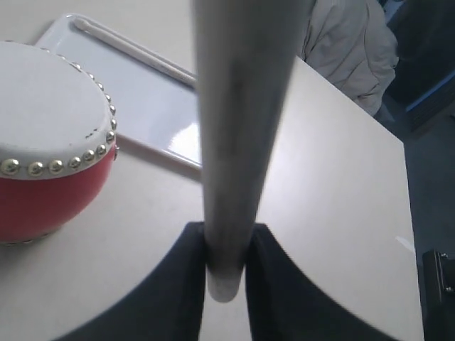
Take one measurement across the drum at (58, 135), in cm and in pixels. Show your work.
Actual size ≈ 13.3 cm
Endpoints: (58, 55), (58, 228)
Apparent size = 228 − 55 = 173 px
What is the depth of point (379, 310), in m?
0.459
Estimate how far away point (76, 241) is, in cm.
30.5
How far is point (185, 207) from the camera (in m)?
0.393
